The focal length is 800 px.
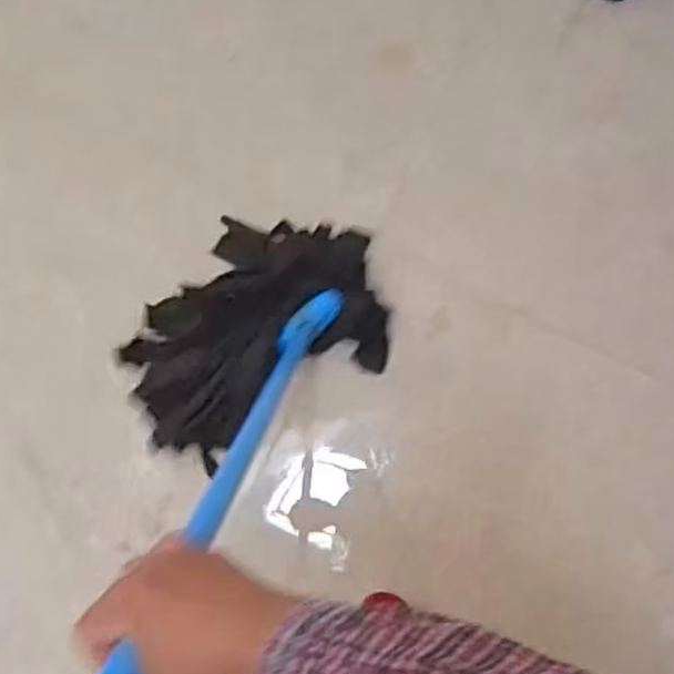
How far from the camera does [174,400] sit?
1.184m

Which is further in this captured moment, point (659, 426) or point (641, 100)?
point (641, 100)

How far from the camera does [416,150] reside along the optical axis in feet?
4.101

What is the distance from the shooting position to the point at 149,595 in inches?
16.62

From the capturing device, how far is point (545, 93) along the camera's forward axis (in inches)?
50.78

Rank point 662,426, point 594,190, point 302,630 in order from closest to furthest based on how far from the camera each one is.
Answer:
point 302,630 < point 662,426 < point 594,190

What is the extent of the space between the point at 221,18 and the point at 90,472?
724 millimetres

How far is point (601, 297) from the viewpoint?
126.6 cm

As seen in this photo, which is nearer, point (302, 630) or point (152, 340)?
point (302, 630)

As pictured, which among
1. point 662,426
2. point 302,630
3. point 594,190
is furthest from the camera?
point 594,190

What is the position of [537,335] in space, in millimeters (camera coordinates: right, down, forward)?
(306, -2, 1199)

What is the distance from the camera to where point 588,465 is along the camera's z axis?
1.156 meters

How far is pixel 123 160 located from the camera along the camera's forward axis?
1.289 m

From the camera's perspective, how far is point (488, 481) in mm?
1151

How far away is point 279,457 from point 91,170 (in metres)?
0.527

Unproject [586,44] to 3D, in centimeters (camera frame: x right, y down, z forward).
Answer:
(41.4, -48.2, 130.4)

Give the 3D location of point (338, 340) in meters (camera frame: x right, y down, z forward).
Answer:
(0.005, 0.006, 1.194)

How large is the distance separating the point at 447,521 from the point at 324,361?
295mm

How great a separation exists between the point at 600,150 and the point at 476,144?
0.206 m

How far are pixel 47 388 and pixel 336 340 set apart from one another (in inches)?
16.42

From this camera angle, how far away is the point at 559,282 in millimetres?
1237

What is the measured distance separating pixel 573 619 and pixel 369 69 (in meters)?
0.894

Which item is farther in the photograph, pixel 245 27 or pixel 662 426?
pixel 245 27
